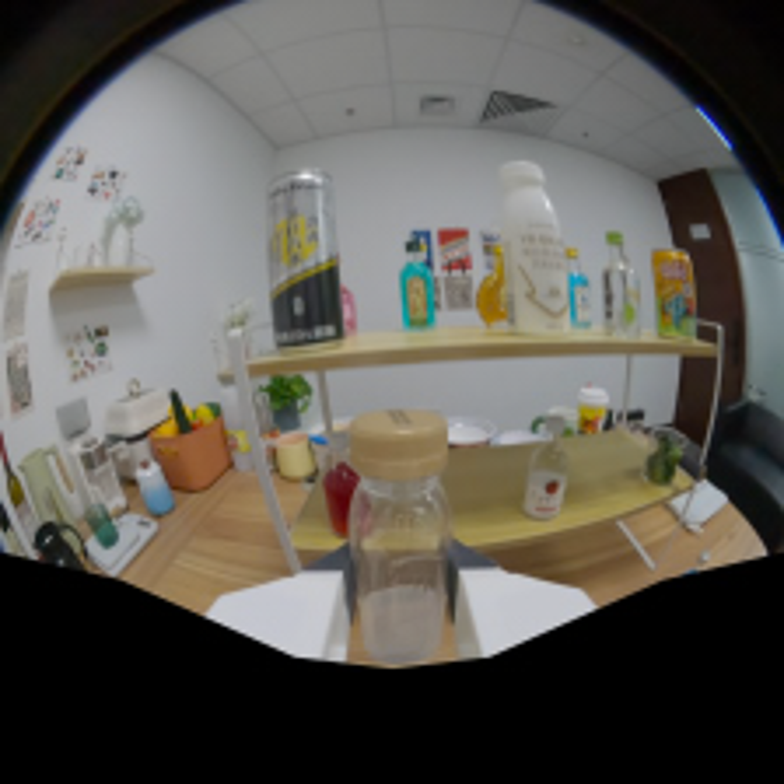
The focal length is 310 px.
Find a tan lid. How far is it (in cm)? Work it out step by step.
Pixel: (397, 446)
Endpoints: (351, 444), (446, 444)
Size in the image = 446 - 351 = 95 px
Real size: about 3.0 cm
Depth = focal length * real size / size in the image = 310 * 3.0 / 95 = 9.8 cm
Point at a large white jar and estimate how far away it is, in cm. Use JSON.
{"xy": [537, 292], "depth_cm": 19.4}
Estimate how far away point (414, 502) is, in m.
0.10
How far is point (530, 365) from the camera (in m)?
2.01
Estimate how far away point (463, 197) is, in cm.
174.2
